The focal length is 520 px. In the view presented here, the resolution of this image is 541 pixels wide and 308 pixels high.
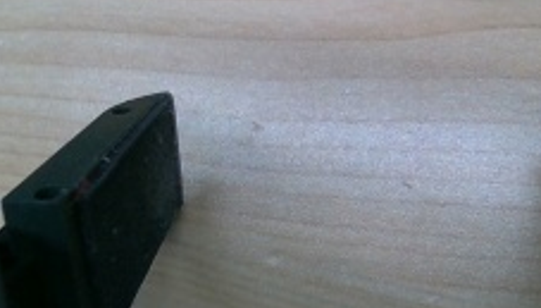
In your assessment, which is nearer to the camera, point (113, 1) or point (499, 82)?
point (499, 82)

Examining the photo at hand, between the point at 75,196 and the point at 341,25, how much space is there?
0.247ft

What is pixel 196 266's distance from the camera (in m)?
0.10

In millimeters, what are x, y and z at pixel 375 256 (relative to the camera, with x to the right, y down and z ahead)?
(20, 19, 99)

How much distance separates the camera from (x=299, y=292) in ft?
0.32

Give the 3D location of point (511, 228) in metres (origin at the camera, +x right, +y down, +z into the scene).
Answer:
(0.047, 0.014, 0.097)

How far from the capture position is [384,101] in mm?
110

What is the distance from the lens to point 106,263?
7.1 cm

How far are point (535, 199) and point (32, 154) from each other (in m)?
0.10

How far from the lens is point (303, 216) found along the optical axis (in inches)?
4.09

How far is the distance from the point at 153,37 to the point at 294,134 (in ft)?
0.14

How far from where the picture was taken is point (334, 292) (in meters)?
0.10

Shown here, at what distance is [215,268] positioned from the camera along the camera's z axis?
0.10m

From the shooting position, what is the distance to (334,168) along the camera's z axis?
106 mm

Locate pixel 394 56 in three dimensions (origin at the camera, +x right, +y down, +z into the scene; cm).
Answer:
(2.8, -2.2, 11.4)

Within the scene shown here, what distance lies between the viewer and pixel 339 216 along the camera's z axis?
103mm

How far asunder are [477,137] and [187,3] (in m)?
0.07

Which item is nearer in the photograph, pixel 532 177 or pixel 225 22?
pixel 532 177

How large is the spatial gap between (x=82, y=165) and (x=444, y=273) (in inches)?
2.58

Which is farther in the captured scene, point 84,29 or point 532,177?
point 84,29

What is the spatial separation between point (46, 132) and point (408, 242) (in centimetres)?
8.0
